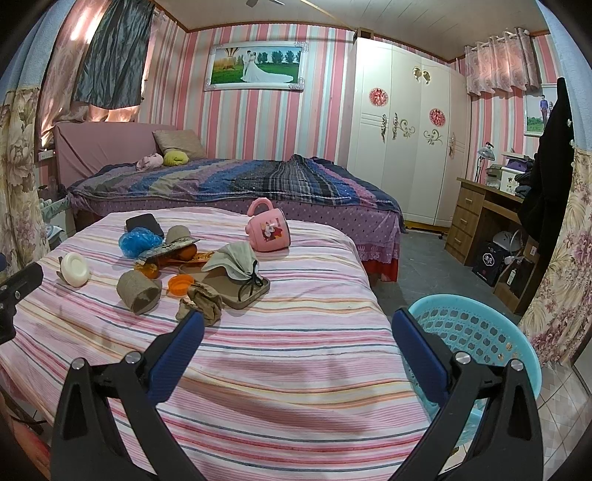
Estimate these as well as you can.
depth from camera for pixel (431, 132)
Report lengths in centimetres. 200.6 centimetres
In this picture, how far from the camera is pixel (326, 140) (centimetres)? 266.5 centimetres
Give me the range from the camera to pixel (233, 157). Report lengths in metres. 2.750 metres
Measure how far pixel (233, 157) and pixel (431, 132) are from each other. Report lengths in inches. 96.1 inches
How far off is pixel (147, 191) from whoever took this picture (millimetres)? 978 millimetres
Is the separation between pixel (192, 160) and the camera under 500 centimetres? yes
